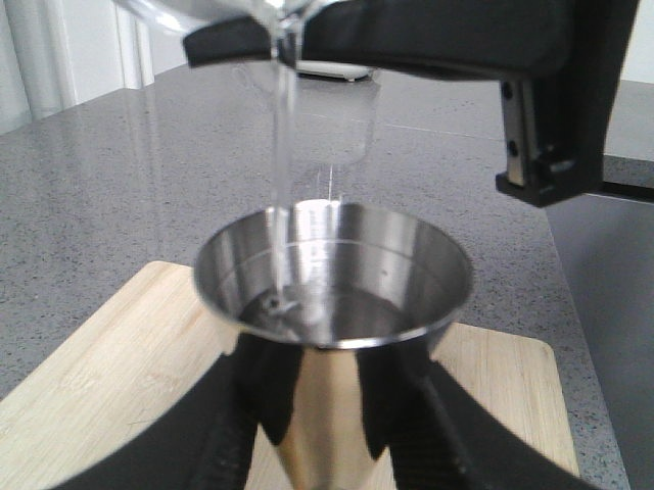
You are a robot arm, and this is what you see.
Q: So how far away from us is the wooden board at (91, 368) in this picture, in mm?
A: 273 mm
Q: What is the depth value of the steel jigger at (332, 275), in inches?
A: 4.3 in
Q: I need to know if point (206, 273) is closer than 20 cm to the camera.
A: yes
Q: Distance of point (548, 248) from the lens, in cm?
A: 46.8 cm
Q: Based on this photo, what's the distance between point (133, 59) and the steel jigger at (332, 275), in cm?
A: 82.8 cm
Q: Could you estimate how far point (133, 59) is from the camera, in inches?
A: 32.4 in
